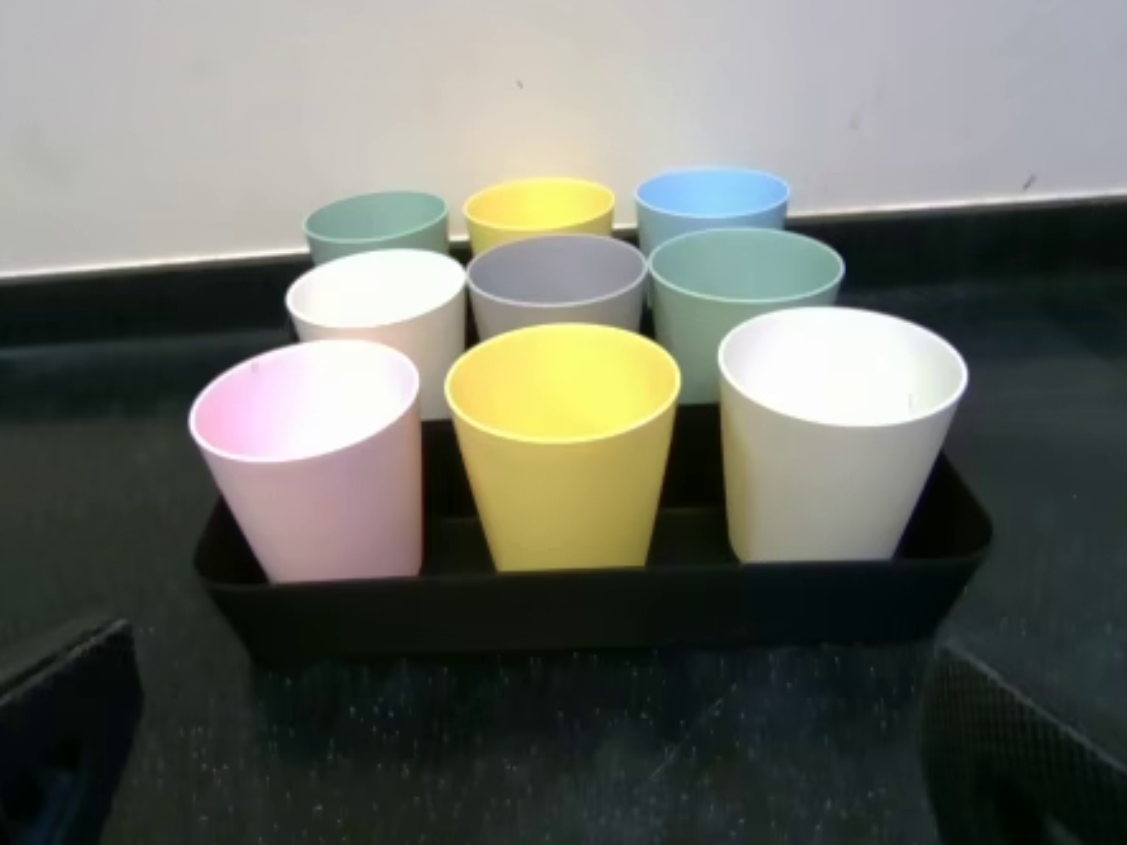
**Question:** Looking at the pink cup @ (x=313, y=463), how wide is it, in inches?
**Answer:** 2.6in

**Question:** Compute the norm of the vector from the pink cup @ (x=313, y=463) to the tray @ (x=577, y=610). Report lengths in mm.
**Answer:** 100mm

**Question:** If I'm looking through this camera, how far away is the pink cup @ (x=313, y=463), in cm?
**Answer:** 24.3cm

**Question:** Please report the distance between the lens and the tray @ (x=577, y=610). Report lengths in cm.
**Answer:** 27.3cm

